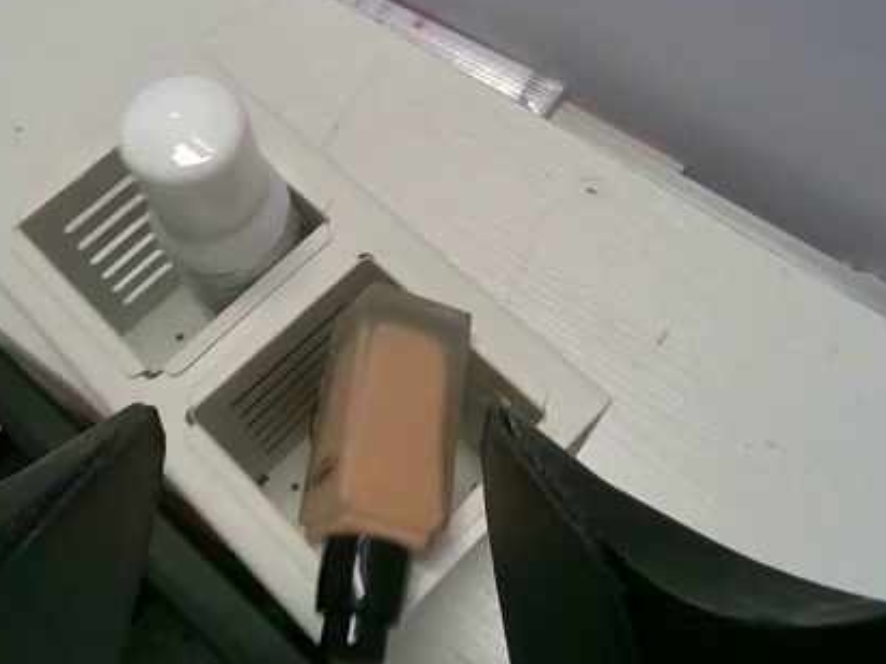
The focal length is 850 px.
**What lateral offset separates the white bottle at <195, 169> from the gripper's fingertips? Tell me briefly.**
About 0.036 metres to the left.

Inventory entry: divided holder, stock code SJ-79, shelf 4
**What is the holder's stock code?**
The holder's stock code is SJ-79.

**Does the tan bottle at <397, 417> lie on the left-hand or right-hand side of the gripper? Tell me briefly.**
My answer: right.

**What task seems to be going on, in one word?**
Grasping

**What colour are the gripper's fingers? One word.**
Black

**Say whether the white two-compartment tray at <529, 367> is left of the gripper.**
Nope

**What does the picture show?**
Two dark gripper fingers are on either side of a tan bottle in a white two-compartment tray, with a white-capped container in the other compartment.

